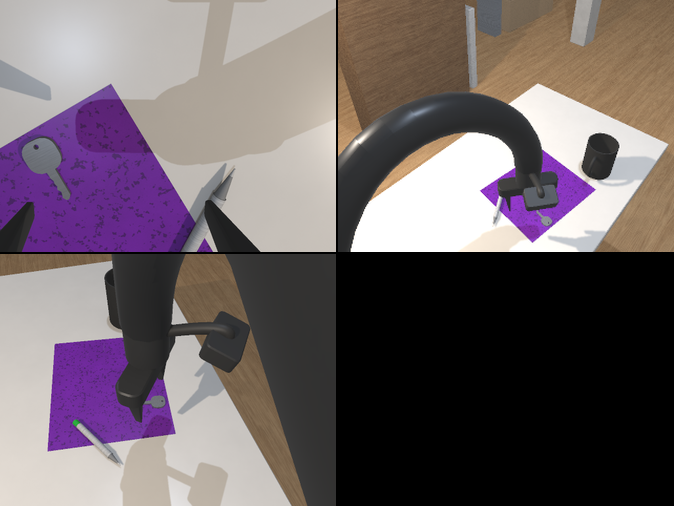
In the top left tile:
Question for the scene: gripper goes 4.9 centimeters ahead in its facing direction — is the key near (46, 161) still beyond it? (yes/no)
yes
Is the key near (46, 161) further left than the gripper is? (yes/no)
yes
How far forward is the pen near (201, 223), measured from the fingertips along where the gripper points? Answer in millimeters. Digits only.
80
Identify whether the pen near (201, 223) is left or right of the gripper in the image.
right
